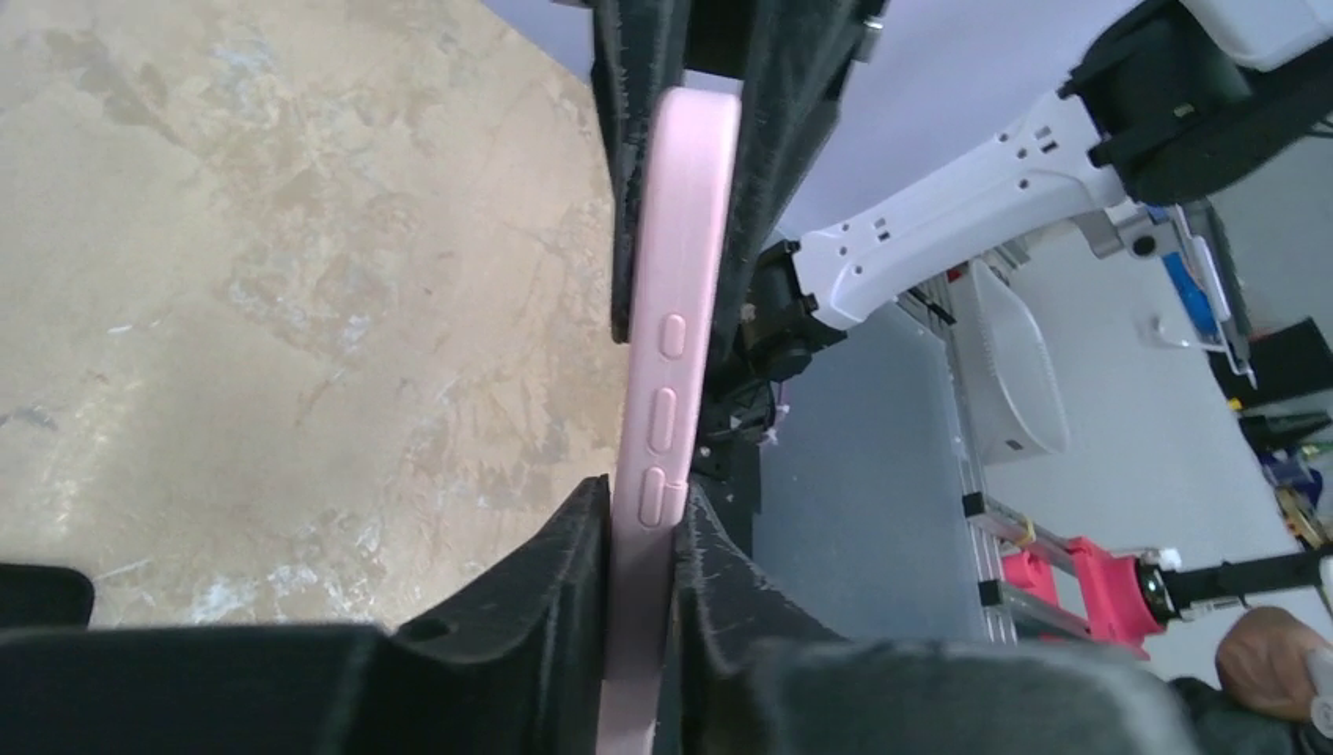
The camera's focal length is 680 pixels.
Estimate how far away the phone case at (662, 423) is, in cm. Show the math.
Physical size ≈ 1.1 cm
Edges: (624, 418), (694, 427)
Apparent size = √((694 - 624)² + (427 - 418)²) = 71 px
Depth = focal length · physical size / apparent size = 680 · 1.1 / 71 = 10.5 cm
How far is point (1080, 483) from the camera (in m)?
2.118
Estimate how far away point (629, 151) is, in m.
0.120
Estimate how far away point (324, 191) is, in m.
0.423
